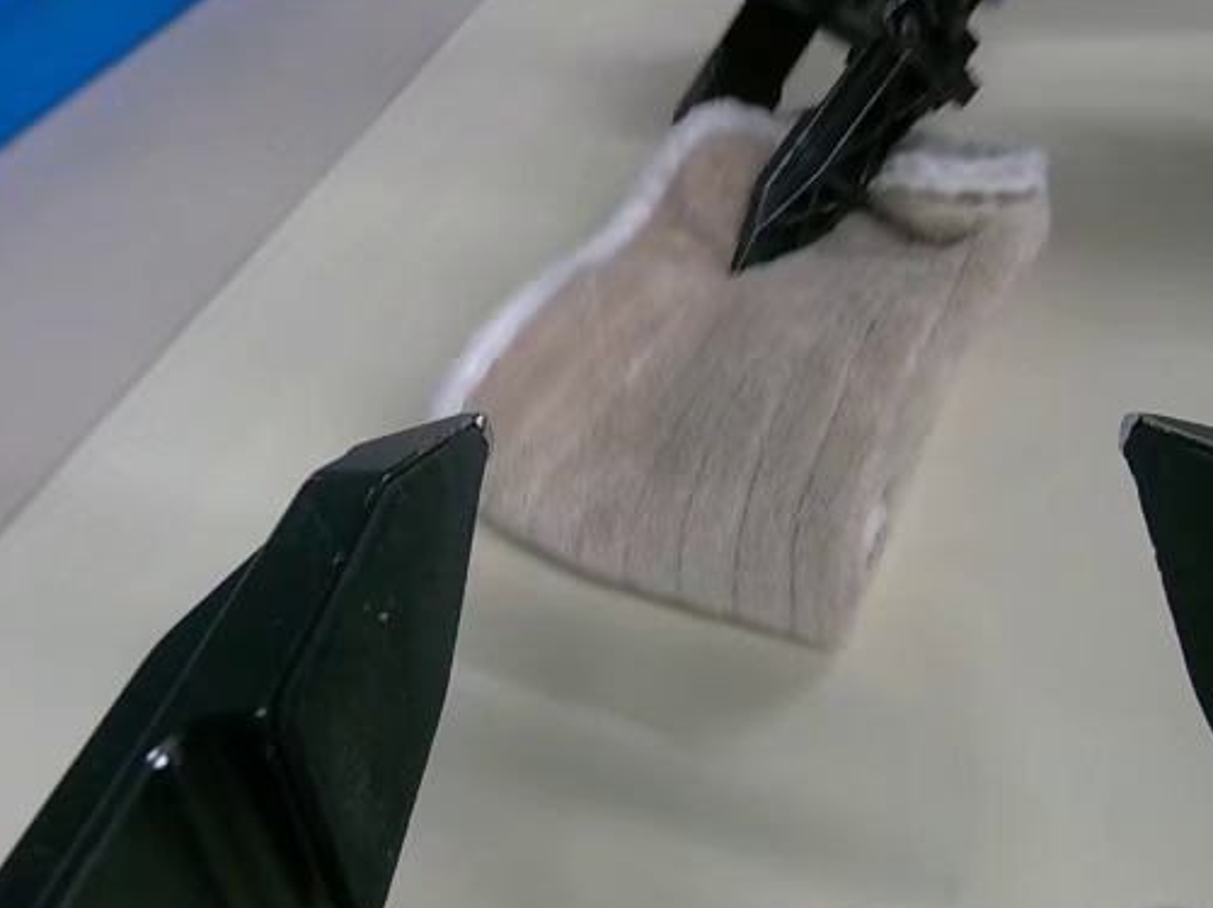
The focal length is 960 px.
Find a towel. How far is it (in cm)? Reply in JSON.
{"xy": [713, 432], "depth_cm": 23.9}
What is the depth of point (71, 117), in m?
0.413
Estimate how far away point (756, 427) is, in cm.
23.9
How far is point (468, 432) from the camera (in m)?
0.098
